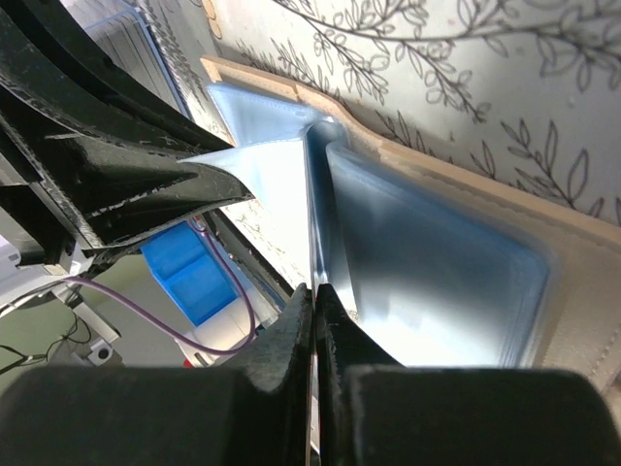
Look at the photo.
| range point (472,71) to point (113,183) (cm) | 16 |
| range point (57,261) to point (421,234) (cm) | 15 |
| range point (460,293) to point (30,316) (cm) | 104 |
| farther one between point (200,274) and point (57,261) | point (200,274) |
